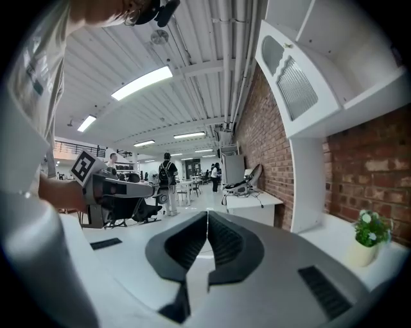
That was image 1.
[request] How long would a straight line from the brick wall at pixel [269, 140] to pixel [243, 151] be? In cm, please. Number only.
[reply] 160
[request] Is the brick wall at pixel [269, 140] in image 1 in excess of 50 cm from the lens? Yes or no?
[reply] Yes
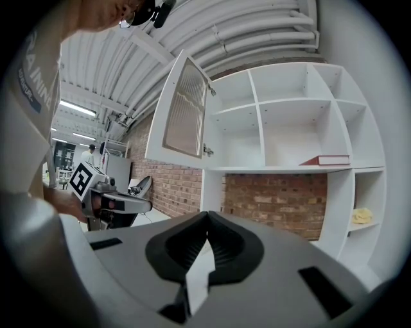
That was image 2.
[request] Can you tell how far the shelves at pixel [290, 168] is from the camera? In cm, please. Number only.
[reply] 30
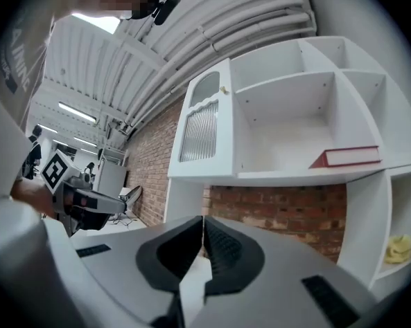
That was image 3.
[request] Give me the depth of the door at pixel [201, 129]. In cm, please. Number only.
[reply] 39
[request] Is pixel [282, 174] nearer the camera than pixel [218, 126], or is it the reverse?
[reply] pixel [282, 174]
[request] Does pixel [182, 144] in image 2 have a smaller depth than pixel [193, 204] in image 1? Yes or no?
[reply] Yes
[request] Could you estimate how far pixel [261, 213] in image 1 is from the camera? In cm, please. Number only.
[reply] 87
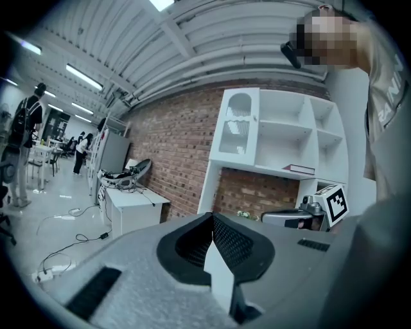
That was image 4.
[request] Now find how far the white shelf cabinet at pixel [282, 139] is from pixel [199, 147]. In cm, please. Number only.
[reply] 83
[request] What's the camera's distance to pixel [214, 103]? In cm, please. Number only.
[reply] 115
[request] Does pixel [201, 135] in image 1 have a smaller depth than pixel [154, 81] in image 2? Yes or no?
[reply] No
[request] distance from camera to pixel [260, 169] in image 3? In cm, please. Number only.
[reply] 45
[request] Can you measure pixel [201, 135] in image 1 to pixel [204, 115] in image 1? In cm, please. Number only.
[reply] 106
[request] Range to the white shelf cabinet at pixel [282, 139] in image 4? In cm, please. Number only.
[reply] 68
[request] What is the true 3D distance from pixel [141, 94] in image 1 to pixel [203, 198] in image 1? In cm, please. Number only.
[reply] 371
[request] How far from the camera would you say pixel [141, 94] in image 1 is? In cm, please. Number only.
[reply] 159
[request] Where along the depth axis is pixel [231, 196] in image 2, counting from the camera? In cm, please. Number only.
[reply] 70
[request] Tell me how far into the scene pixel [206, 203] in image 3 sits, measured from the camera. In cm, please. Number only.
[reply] 64
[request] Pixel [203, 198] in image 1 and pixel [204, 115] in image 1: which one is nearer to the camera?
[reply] pixel [204, 115] in image 1
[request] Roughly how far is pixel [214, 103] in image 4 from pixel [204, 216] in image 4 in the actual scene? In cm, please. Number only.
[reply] 136
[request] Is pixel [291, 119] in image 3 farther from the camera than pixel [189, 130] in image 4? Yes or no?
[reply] No
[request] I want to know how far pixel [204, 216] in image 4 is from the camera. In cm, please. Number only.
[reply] 10
